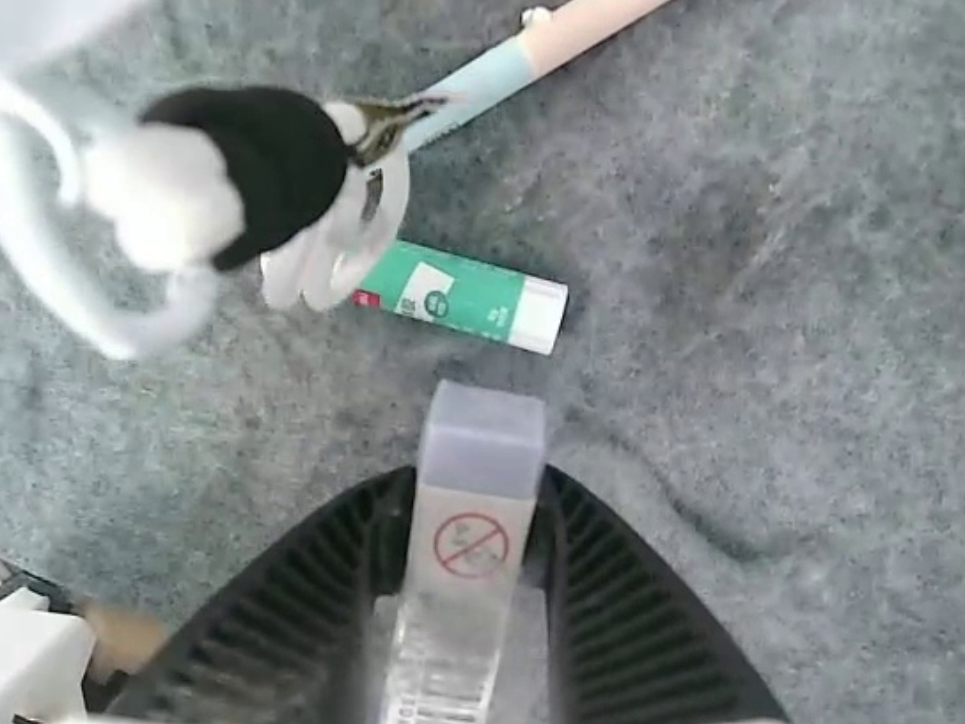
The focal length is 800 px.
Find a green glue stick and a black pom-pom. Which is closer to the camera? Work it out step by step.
Green glue stick: pixel (456, 295), depth ~ 21.4 cm
Black pom-pom: pixel (266, 153), depth ~ 11.8 cm
Depths: 11.8 < 21.4
Closer: black pom-pom
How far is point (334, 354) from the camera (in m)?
0.236
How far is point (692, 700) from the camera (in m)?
0.086
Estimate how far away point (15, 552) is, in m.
0.259
